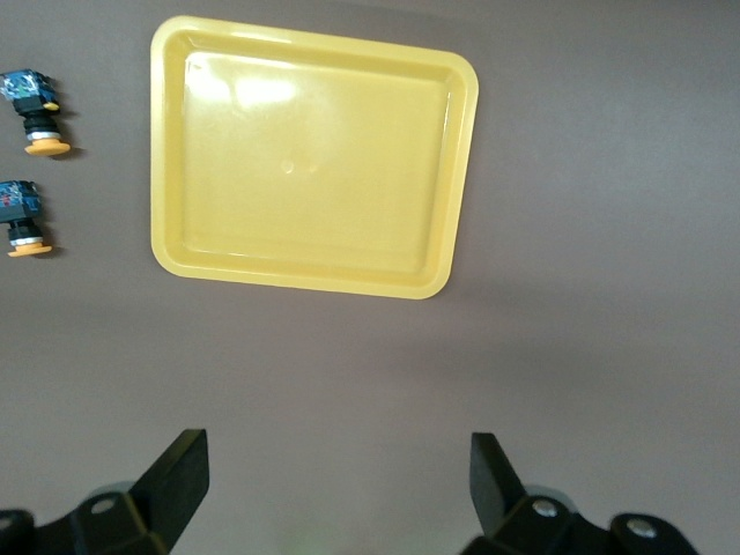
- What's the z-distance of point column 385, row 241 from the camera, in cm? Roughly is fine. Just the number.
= 52
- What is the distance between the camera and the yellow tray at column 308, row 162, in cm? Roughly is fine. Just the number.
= 50
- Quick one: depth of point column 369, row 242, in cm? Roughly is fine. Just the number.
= 52
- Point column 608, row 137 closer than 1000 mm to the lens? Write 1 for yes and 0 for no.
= 1
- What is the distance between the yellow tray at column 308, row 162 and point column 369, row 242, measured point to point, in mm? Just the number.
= 113
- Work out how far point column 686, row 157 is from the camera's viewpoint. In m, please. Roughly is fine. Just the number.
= 0.52
